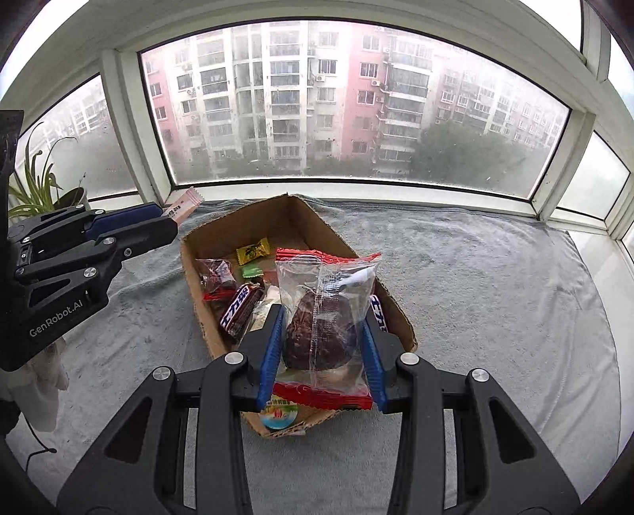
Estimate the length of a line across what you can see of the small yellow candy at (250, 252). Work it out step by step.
Physical size ≈ 4.9 cm
Edge pixels: (236, 258), (269, 245)
Size in pixels = sqrt((269 - 236)^2 + (258 - 245)^2) = 35 px
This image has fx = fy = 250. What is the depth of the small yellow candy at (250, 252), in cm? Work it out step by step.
Distance = focal length * physical size / size in pixels = 250 * 4.9 / 35 = 35.0 cm
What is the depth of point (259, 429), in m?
0.145
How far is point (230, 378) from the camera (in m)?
0.066
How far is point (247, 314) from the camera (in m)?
0.238
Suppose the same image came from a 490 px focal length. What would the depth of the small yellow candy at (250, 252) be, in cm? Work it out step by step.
Distance = focal length * physical size / size in pixels = 490 * 4.9 / 35 = 68.6 cm
